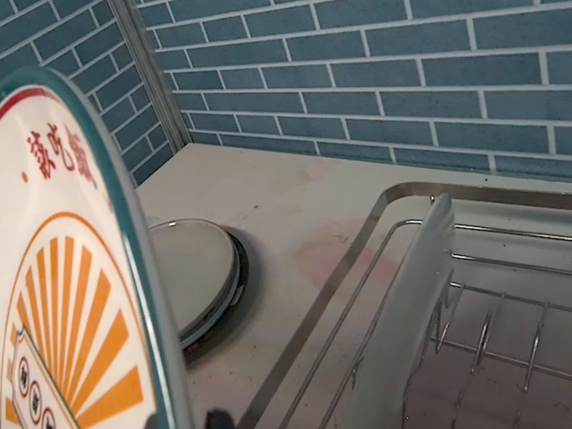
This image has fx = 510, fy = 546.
Which one is less deep in the scene, the spot at x=56, y=422 or the spot at x=346, y=28?

The spot at x=56, y=422

depth of the spot at x=191, y=328

531 mm

Can you tell how far the spot at x=225, y=282 is from the camera?

563 mm

Depth-wise, the spot at x=20, y=118 or the spot at x=121, y=204: which comes first?

The spot at x=121, y=204

What depth would a depth sensor at the camera report for the spot at x=206, y=320?

538 mm

Kindly provide the distance between the spot at x=121, y=204 and the spot at x=56, y=422.

99 mm

